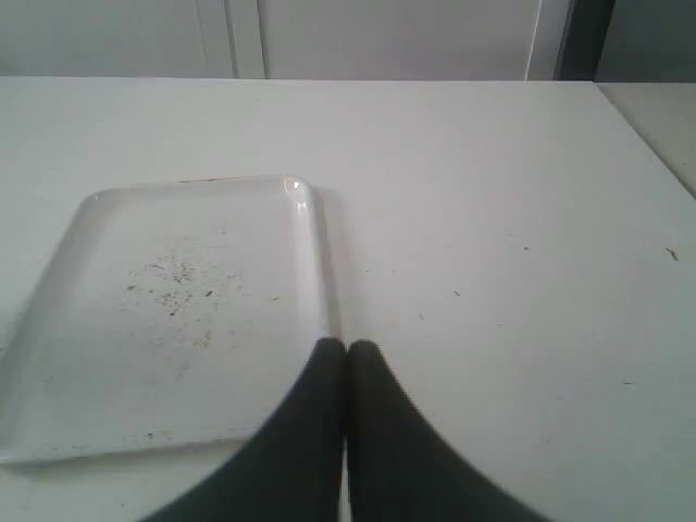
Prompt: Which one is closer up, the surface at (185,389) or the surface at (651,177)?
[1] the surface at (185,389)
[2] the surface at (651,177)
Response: 1

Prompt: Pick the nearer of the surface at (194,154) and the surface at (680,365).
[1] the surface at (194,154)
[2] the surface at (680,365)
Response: 2

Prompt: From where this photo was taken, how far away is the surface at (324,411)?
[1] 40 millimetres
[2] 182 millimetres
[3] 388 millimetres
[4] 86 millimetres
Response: 4

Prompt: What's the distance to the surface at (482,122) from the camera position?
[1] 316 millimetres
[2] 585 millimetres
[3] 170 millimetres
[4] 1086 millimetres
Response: 2

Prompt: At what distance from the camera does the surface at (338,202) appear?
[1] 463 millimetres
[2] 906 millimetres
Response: 1

